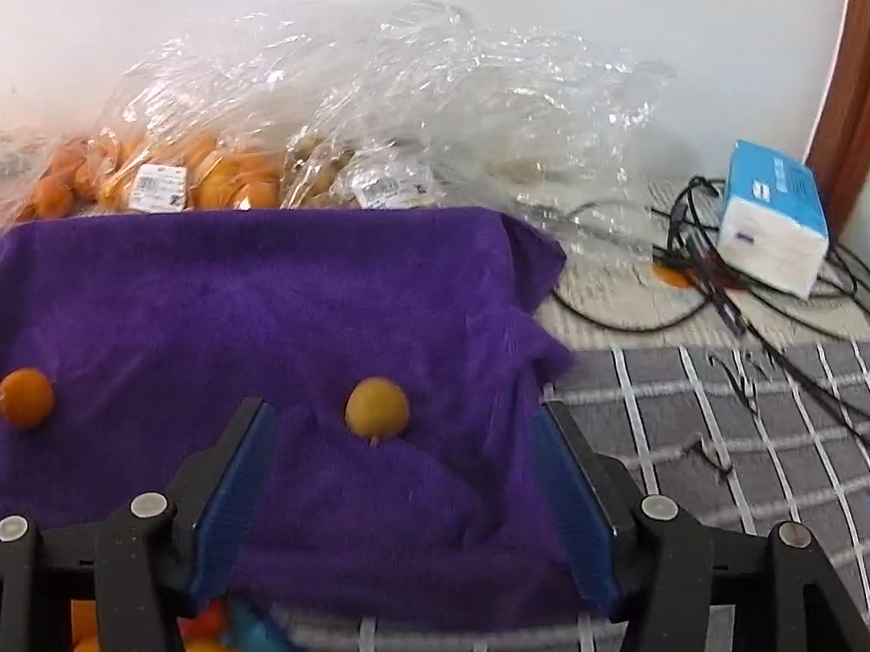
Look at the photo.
With y measured downward from the top of the image, whose center has the lower y number, the blue tissue pack or the orange fruit located at (24, 397)? the blue tissue pack
Suppose the image were accidentally flipped top-to-bottom. On which side of centre would the blue tissue pack then be, right or left? right
If a detector's box for the paler yellow-orange fruit located at (377, 407) landed squarely on the blue tissue pack, is the box displaced to the right or left of where it belongs? right
Suppose the image is mirrored across its horizontal midline. Is the orange fruit located at (24, 397) then left or right of centre? left
Counting sideways only, which of the orange fruit located at (24, 397) or the paler yellow-orange fruit located at (377, 407) sits farther from the left side of the frame? the paler yellow-orange fruit
